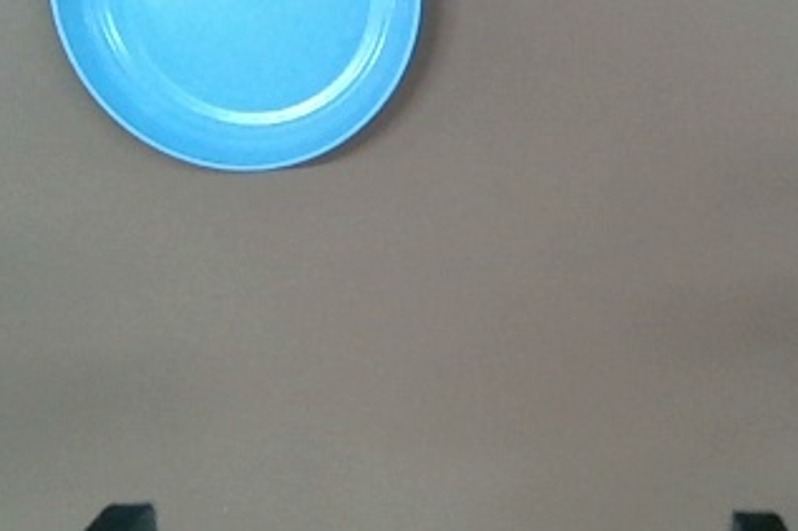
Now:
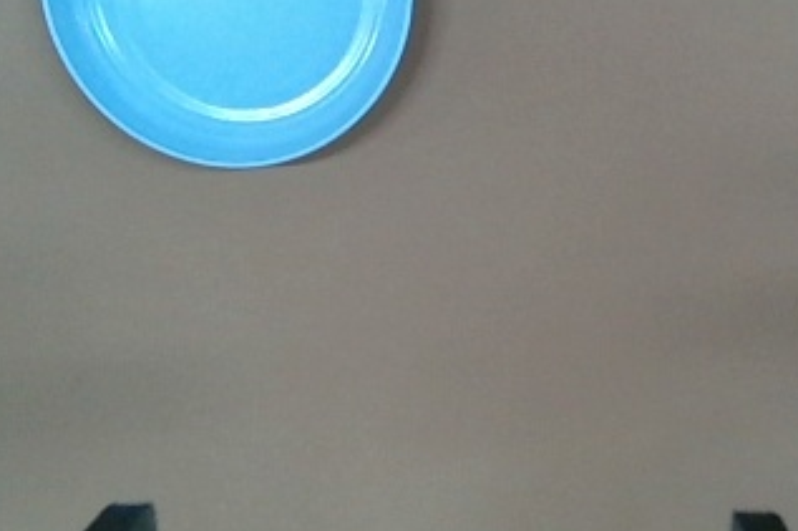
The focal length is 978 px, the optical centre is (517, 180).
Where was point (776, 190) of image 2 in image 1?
[781, 196]
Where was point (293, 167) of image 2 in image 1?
[299, 170]
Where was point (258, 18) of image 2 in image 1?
[266, 22]
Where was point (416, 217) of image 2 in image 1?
[422, 221]
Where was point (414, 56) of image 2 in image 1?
[421, 60]
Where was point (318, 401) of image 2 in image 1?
[322, 404]
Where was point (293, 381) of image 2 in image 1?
[297, 383]
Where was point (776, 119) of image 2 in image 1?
[781, 126]
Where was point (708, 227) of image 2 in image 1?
[713, 233]
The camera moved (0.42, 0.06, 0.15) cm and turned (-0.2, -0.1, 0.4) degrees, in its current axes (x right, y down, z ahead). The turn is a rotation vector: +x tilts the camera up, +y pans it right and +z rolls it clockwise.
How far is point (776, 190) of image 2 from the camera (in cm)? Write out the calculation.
Match in image 1: (781, 196)
Lens distortion: small
Without the rotation = (781, 196) rotated by (0.2, 0.1, -0.4) degrees = (783, 191)
Disparity in x = 783 − 776 = 7 px, too small to triangulate
Depth by eye ≈ 57.8 cm
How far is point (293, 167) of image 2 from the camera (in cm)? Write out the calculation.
Match in image 1: (299, 170)
Lens distortion: small
Without the rotation = (299, 170) rotated by (0.2, 0.1, -0.4) degrees = (301, 168)
Disparity in x = 301 − 293 = 8 px, too small to triangulate
Depth by eye ≈ 56.8 cm
